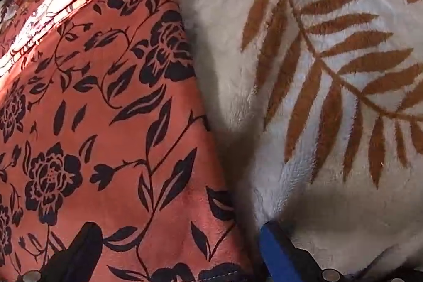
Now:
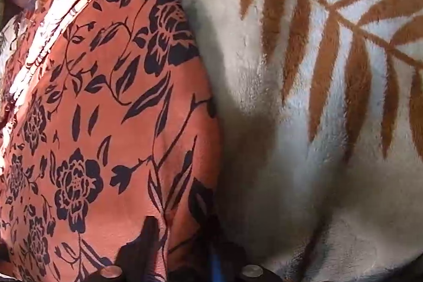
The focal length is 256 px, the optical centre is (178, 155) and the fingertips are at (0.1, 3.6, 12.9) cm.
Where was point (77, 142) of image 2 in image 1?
[57, 136]
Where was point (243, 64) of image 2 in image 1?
[236, 91]
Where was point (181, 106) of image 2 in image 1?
[180, 118]
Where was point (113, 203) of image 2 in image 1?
[91, 200]
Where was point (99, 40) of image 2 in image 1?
[94, 42]
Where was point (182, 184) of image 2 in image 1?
[171, 189]
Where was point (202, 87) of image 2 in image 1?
[198, 104]
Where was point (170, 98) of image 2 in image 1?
[170, 110]
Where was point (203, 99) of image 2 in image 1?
[199, 115]
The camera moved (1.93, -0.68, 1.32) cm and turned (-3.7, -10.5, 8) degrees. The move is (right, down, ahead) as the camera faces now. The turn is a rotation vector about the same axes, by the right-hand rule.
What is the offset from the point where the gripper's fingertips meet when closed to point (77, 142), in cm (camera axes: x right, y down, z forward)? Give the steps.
Same point in image 1: (57, 136)
Lens distortion: too large to triangulate
Estimated depth ~ 21.1 cm
Right of the camera ~ -8.9 cm
Down from the camera ~ -1.1 cm
Offset = (right, down, depth) - fingertips = (-8.9, -1.1, 21.1) - (0.1, 3.6, 12.9) = (-9.0, -4.7, 8.2) cm
Would the fingertips close on that exact spot? no
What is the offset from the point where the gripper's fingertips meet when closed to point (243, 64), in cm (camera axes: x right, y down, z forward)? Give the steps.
Same point in image 1: (236, 91)
Lens distortion: small
With the camera's turn undone = (236, 91) rotated by (3.7, 10.5, -8) degrees = (278, 57)
Disparity in x = 278 - 243 = 35 px
Pixels from centre = 278 - 178 = 100 px
Depth = (focal length * move right - pixels from centre * move ahead) / disparity = (256 * 1.93 - 100 * 1.32) / 35 = (494.08 - 132) / 35 = 362.08 / 35 = 10.3 cm
Right of the camera ~ 2.8 cm
Down from the camera ~ -3.9 cm
Offset = (right, down, depth) - fingertips = (2.8, -3.9, 10.3) - (0.1, 3.6, 12.9) = (2.7, -7.5, -2.6) cm
Would the fingertips close on that exact spot? no
